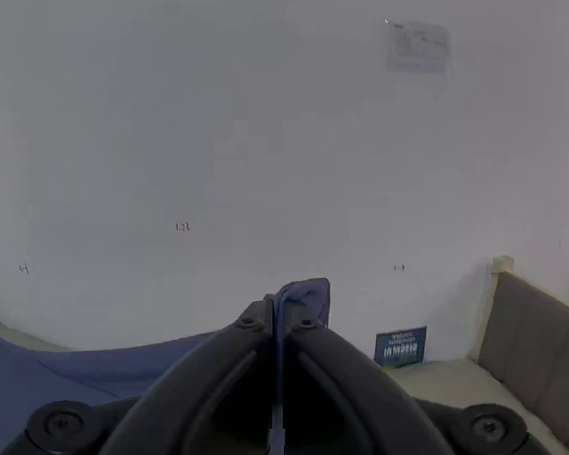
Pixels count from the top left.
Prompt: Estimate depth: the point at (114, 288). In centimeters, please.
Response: I'd say 83.0 centimeters.

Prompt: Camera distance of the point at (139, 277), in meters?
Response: Depth: 0.823 meters.

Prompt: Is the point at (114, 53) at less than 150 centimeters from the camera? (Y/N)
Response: Y

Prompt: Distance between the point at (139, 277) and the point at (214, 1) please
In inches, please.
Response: Roughly 32.2 inches in a straight line.

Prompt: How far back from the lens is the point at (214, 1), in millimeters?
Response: 656 millimeters from the camera.

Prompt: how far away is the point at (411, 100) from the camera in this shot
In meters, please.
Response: About 0.742 meters from the camera.

